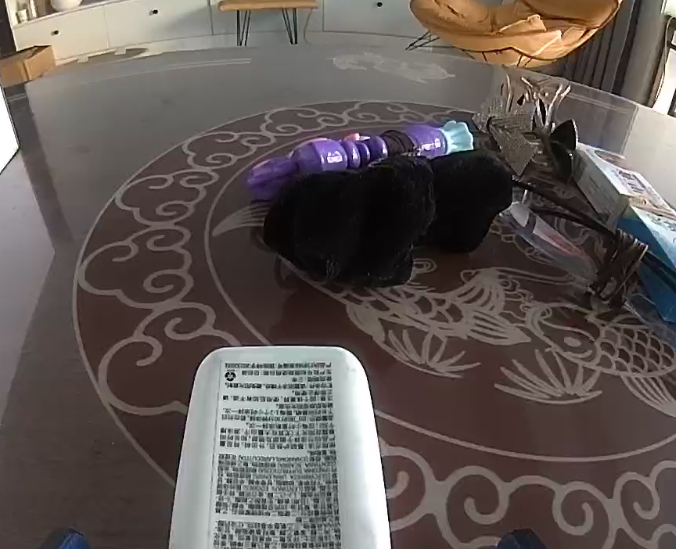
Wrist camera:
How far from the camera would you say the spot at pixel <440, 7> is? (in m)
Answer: 1.907 m
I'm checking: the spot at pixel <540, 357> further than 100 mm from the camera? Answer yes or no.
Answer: Yes
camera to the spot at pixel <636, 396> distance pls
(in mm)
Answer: 153 mm
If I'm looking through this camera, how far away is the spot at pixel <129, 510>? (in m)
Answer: 0.107 m
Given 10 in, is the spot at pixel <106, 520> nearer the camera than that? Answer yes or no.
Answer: Yes
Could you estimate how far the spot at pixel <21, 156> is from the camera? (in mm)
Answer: 282 mm
